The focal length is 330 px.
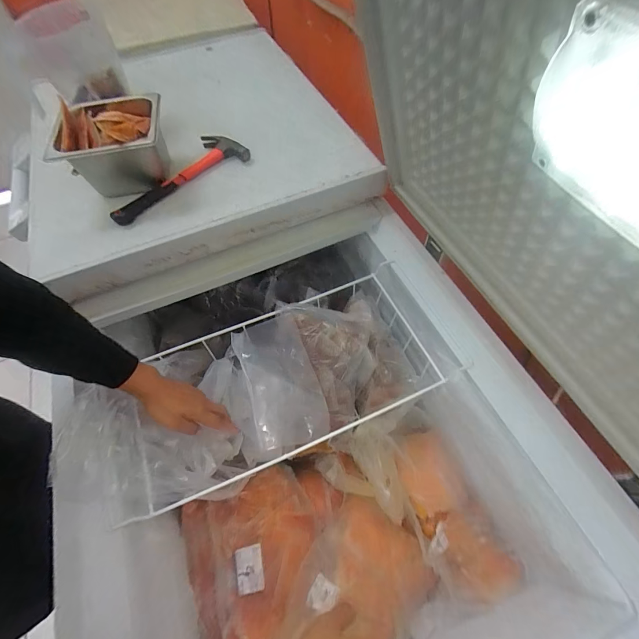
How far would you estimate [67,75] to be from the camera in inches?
28.70

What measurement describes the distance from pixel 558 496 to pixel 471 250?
34.5 centimetres

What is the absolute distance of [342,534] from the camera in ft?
1.879

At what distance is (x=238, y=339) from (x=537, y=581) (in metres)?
0.627

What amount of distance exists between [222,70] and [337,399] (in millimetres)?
869

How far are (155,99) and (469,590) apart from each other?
990mm

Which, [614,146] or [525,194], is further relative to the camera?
[525,194]

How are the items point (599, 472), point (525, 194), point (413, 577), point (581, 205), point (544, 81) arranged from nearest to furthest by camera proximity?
point (544, 81), point (581, 205), point (525, 194), point (599, 472), point (413, 577)

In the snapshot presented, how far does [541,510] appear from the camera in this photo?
1.491 feet

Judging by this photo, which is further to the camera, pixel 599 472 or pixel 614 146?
pixel 599 472

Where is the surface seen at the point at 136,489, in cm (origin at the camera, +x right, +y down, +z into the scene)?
(-24.7, 23.0, 44.2)

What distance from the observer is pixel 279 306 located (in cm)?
59.0

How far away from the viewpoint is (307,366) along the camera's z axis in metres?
0.574

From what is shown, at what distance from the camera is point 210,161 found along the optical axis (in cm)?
63.6

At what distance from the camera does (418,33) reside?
308mm

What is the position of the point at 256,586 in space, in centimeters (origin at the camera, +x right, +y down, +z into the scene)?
(-9.7, 40.9, 50.3)

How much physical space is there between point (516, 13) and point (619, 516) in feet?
1.709

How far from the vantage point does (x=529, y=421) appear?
459mm

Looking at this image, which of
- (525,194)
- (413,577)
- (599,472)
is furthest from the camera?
(413,577)

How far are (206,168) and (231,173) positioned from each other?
0.054 meters

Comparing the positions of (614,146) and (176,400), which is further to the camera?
(176,400)

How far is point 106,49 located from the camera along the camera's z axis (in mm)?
680

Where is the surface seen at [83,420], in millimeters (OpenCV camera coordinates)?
(-325, 139, 452)
